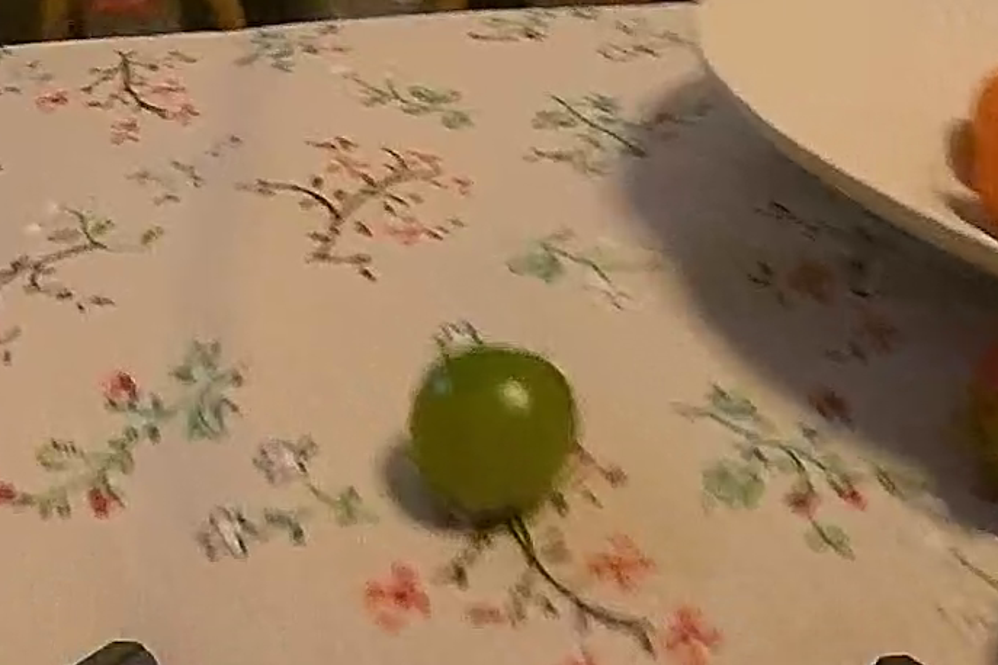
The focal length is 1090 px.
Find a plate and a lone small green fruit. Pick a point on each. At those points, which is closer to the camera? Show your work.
Plate: at (833, 58), depth: about 26.8 cm
Lone small green fruit: at (490, 427), depth: about 16.9 cm
Compare the depths: 16.9 < 26.8
Answer: lone small green fruit
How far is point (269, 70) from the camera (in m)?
0.31
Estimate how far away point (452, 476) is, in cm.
17.0
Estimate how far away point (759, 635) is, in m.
0.16
